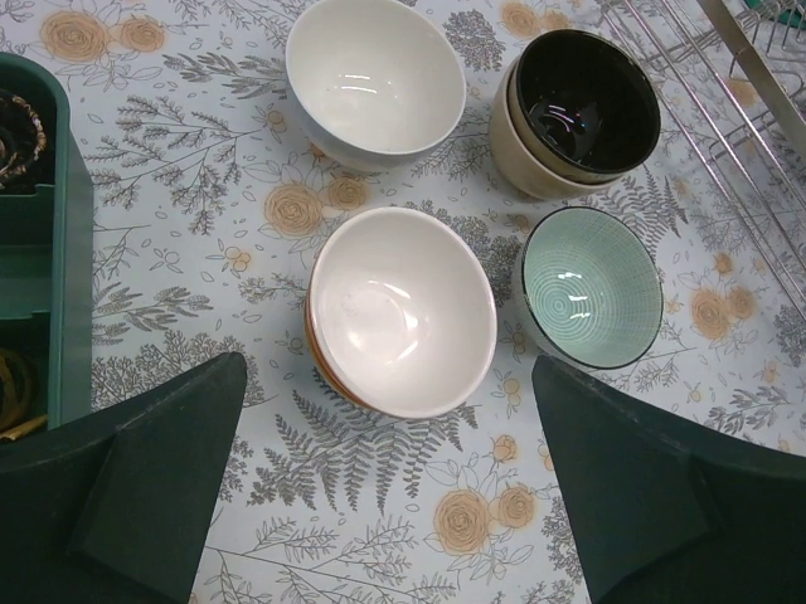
Question: Is my hand nearer to the dark brown bowl at x=587, y=101 or to the pale teal bowl at x=590, y=286?
Answer: The pale teal bowl

Question: Still short of the white bowl at x=401, y=311 after the jaws advance 9 inches straight ahead?
Answer: No

